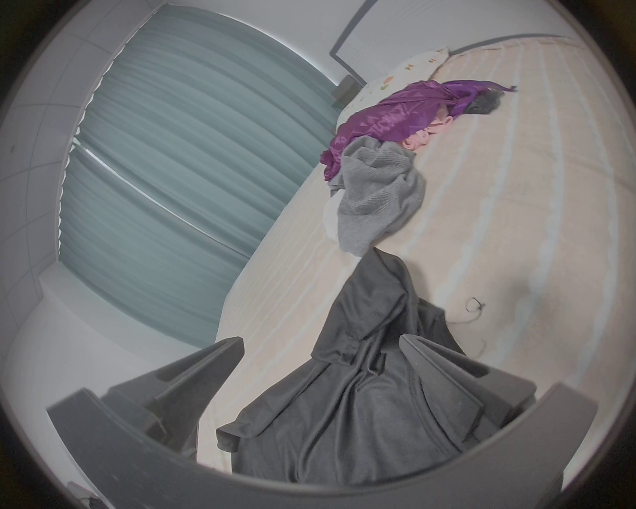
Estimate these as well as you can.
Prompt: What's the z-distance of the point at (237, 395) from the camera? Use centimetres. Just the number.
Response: 36.0

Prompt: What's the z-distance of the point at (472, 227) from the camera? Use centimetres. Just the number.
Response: 15.0

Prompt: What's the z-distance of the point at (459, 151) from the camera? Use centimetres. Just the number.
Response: 20.2

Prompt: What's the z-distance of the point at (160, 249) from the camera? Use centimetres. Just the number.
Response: 124.4

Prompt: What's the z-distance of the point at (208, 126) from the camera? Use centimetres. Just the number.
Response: 98.7

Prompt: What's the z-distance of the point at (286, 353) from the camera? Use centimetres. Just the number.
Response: 30.5

